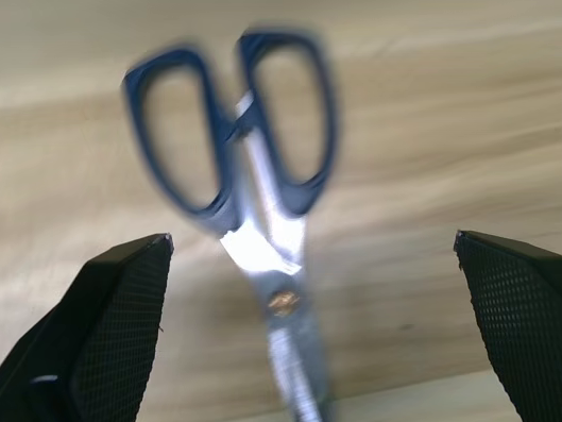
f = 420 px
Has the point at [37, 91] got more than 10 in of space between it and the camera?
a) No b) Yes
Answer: a
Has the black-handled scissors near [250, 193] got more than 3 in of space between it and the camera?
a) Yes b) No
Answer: a
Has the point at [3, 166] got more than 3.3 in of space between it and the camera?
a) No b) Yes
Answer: b
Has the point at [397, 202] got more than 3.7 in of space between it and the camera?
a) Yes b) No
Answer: a
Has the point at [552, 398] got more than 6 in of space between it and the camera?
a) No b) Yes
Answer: a
